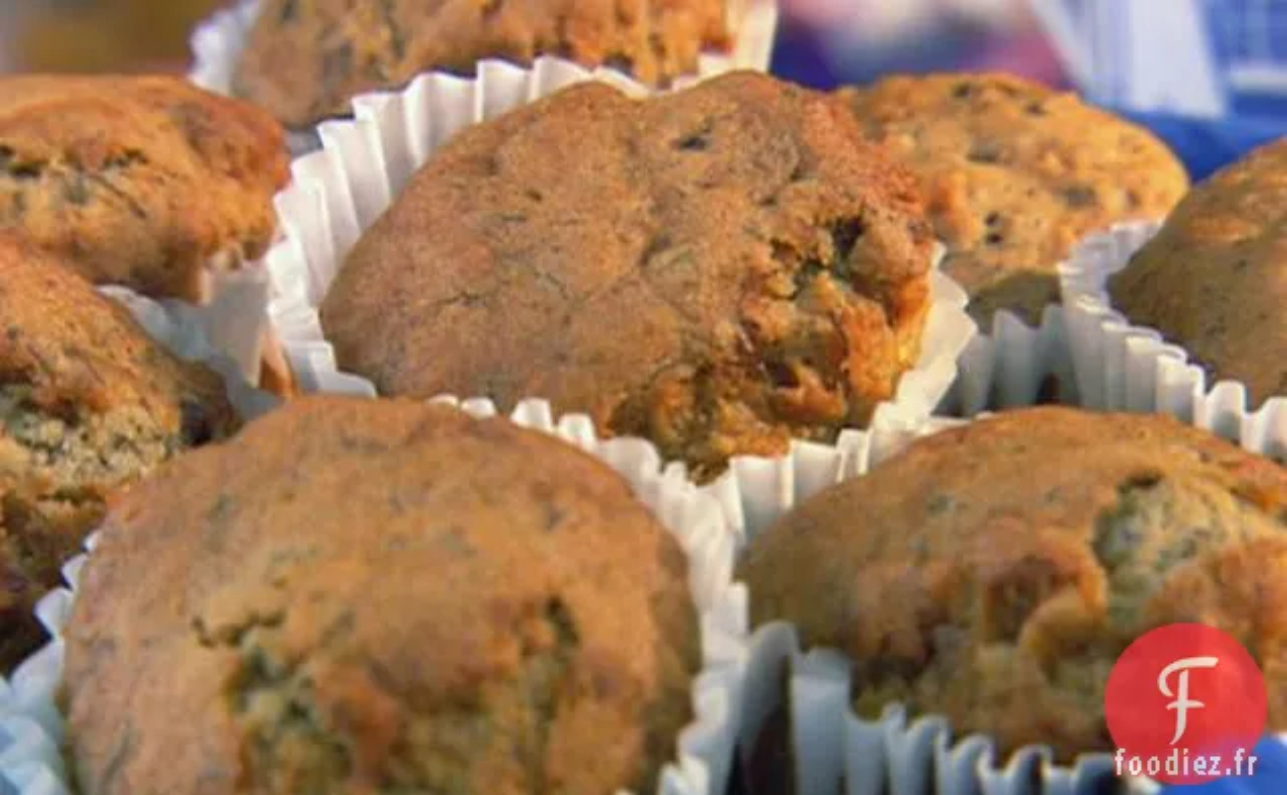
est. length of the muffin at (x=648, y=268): 6.1 cm
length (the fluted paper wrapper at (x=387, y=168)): 8.1 cm
